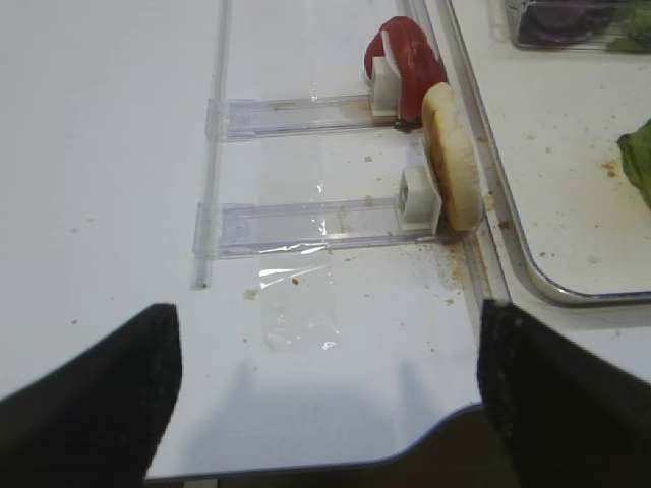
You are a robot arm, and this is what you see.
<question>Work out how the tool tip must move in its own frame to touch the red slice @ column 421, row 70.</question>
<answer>Right: 6.5 centimetres, up: 4.2 centimetres, forward: 24.2 centimetres.</answer>
